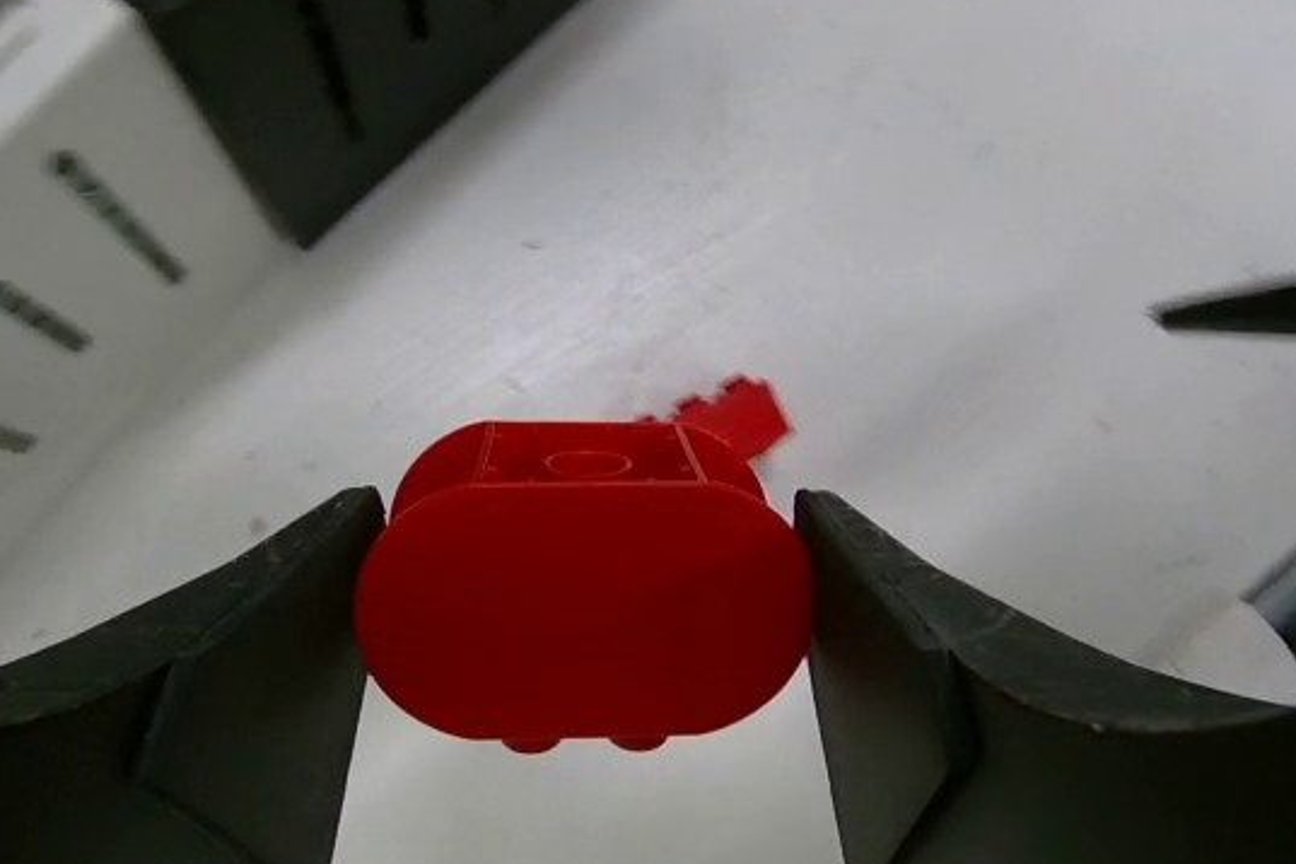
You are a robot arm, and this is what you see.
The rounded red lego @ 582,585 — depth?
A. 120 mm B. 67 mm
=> A.
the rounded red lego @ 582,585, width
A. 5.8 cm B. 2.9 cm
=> A.
